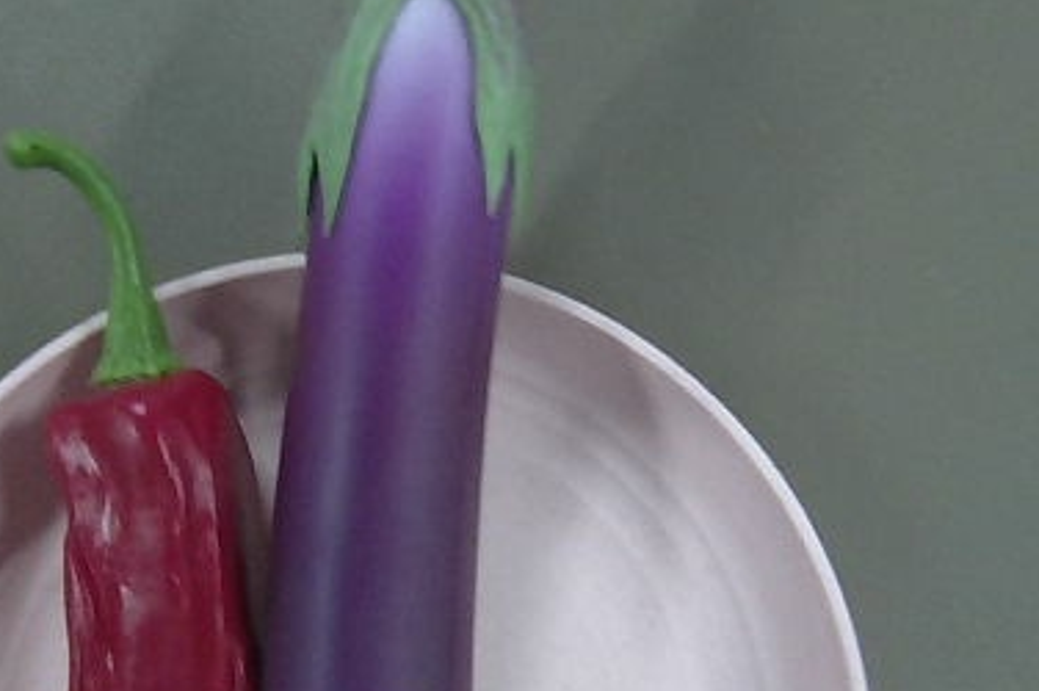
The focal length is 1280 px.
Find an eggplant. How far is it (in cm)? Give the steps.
Location: (424, 103)
Edge pixels: (277, 498), (476, 505)
Apparent size = √((476 − 277)² + (505 − 498)²) = 199 px
True size ≈ 3.5 cm
Distance from the camera = focal length × true size / apparent size = 1280 × 3.5 / 199 = 22.5 cm
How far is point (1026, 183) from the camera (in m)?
0.274
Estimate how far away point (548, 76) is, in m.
0.281
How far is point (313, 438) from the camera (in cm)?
22.0
